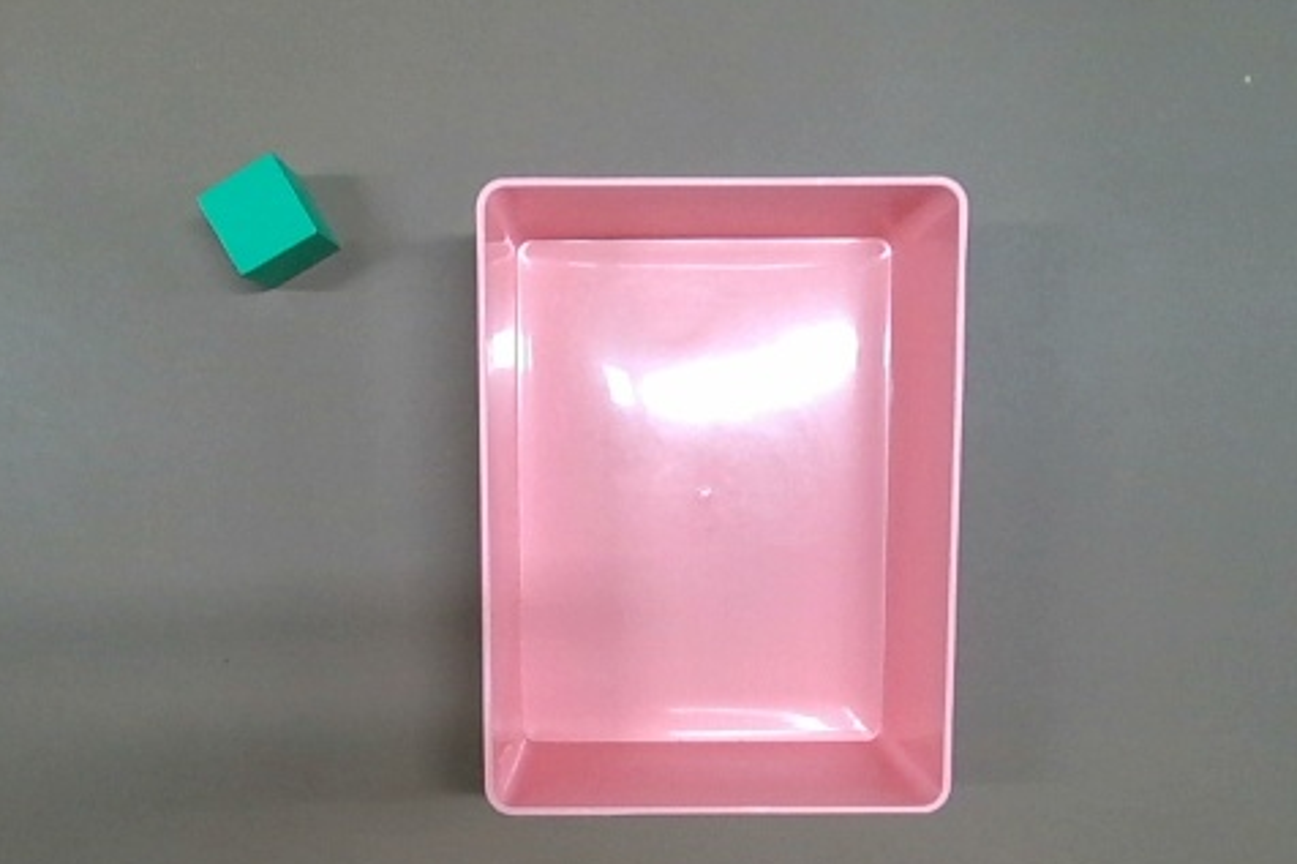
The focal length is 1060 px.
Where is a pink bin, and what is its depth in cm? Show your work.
Position in the image: (715, 799)
Edge pixels: (722, 181), (722, 813)
Span in the image = 813 − 181 = 632 px
Actual span ≈ 32.6 cm
Distance = focal length × actual span / span in the image = 1060 × 32.6 / 632 = 54.7 cm
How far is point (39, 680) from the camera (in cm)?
64.4
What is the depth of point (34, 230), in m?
0.613
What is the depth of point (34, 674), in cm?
64.4
